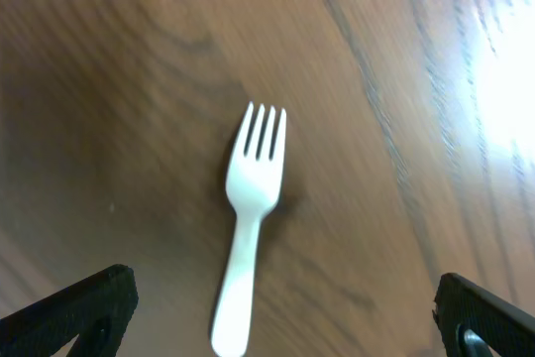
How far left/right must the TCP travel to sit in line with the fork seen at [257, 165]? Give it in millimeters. left: 13
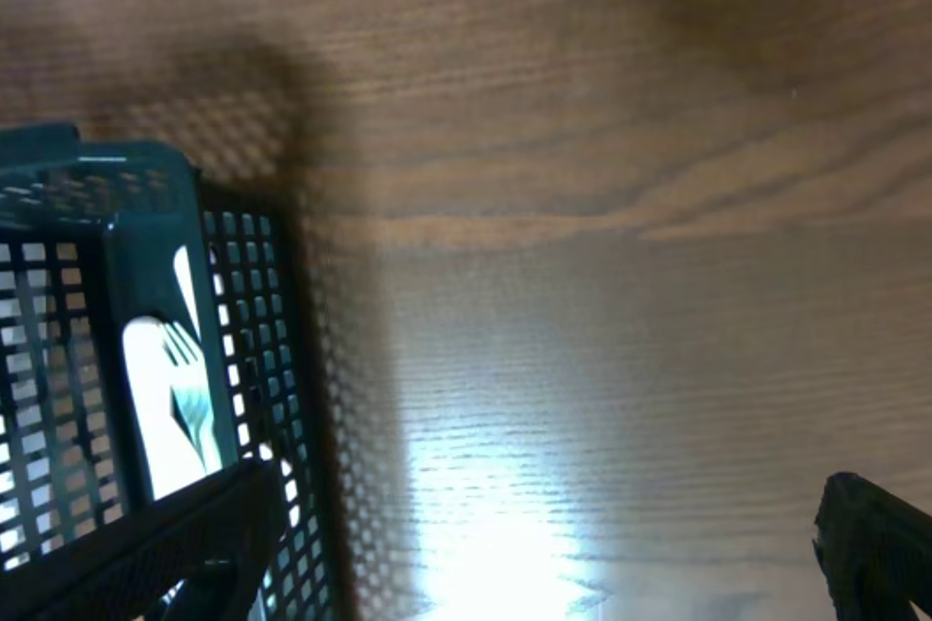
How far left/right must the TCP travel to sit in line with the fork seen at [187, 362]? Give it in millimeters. left: 184
